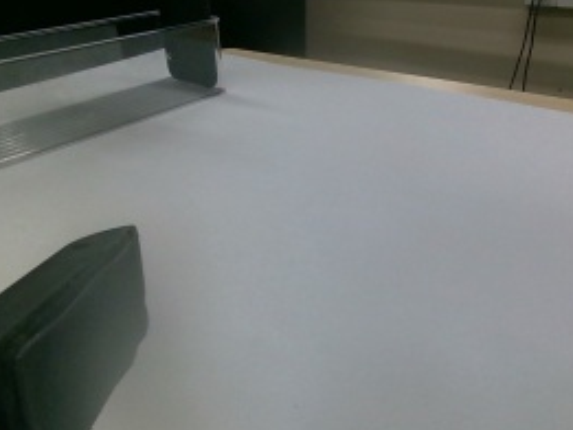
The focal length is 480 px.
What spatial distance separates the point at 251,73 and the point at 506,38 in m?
1.164

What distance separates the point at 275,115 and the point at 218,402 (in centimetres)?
29.9

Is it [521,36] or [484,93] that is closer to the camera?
[484,93]

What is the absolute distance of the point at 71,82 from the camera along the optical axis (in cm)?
38.4

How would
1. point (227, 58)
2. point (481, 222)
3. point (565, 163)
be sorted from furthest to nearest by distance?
point (227, 58) → point (565, 163) → point (481, 222)

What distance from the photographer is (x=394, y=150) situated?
0.349 metres

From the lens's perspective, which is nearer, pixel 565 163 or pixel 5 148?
pixel 565 163

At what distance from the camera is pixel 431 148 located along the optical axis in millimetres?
348

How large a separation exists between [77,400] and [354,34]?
5.863 feet

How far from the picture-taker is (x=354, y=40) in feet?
5.620

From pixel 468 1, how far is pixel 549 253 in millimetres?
1425

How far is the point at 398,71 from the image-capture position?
1.664 metres

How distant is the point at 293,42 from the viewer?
1.474 metres

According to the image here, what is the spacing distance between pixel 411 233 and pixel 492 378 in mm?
98

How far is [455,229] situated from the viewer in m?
0.256

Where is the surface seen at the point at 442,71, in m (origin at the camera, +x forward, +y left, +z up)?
(1.568, -0.530, 0.488)

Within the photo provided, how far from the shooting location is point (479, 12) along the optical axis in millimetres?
1403

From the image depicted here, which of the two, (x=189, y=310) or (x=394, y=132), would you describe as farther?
(x=394, y=132)

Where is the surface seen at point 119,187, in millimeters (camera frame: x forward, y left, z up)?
(332, 111, 19)

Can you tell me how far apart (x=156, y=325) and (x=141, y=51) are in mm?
284

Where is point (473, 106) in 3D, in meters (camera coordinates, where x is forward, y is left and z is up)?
(0.414, -0.168, 0.098)

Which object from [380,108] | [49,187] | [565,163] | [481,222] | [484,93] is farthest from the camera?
[484,93]

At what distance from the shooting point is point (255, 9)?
1.347 meters
